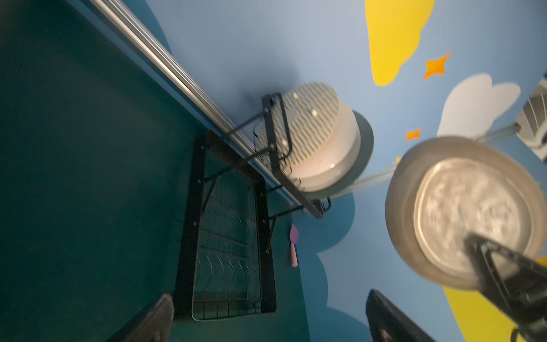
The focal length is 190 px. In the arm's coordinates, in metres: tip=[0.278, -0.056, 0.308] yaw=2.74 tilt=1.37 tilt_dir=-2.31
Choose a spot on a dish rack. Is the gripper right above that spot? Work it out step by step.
Dish rack: at (225, 284)
Where the gripper would land: (42, 340)
Error right in the image ≈ 0.276 m
Error up in the image ≈ 0.122 m
Image right, in the arm's axes = (cos(yaw), sin(yaw)) = (cos(2.74), sin(2.74)) = (-0.920, 0.391)
Image up, in the arm's axes = (-sin(yaw), cos(yaw)) = (-0.391, -0.920)
Move = error right × image right + error up × image up = 0.276 × (-0.920, 0.391) + 0.122 × (-0.391, -0.920) = (-0.302, -0.004) m
New position = tip + move = (0.278, -0.056) + (-0.302, -0.004) = (-0.024, -0.060) m
Length of the move = √((-0.302)² + (-0.004)²) = 0.302 m
Lined up (within 0.02 m)? 0.302 ≥ 0.02, so no
